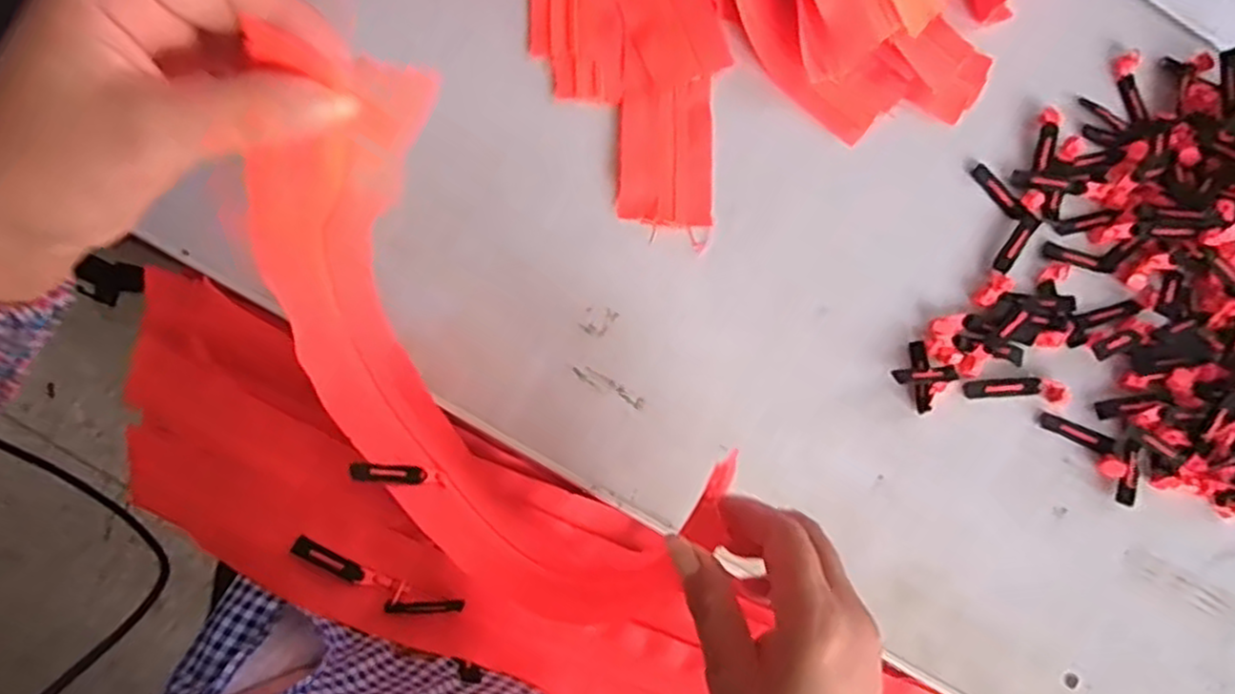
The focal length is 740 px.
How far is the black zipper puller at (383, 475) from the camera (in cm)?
44.1
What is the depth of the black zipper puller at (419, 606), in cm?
44.3
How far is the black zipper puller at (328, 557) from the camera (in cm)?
44.6
